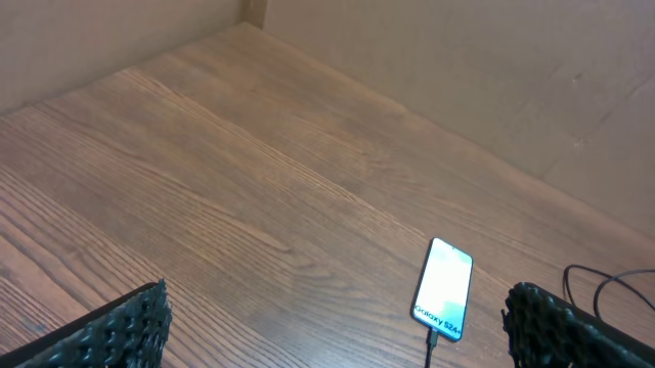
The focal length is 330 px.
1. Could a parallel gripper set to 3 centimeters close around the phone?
no
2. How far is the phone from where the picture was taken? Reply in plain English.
49.5 centimeters from the camera.
